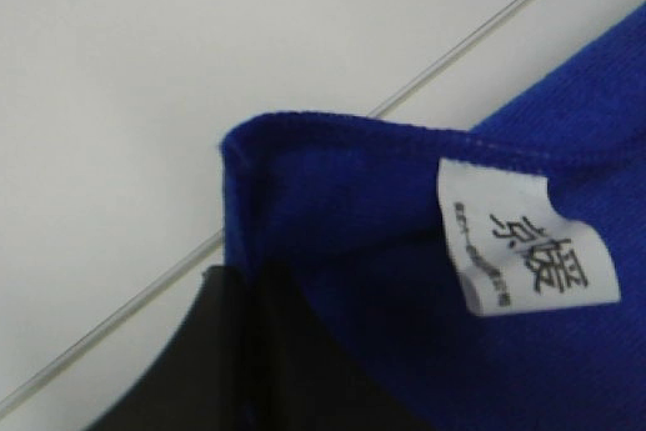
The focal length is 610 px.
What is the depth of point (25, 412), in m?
0.186
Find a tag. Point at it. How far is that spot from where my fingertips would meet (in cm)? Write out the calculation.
Where the fingertips would meet: at (243, 310), depth ≈ 12.1 cm
Tag: at (527, 239), depth ≈ 15.6 cm
Ahead = object depth - fingertip depth = 15.6 - 12.1 = 3.5 cm
Right of the fingertips ≈ 7.1 cm
Down from the fingertips ≈ -0.9 cm
Distance = √(ahead² + right² + down²) = √(3.5² + 7.1² + (-0.9)²) = 8.0 cm
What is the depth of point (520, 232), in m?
0.157
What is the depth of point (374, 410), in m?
0.071
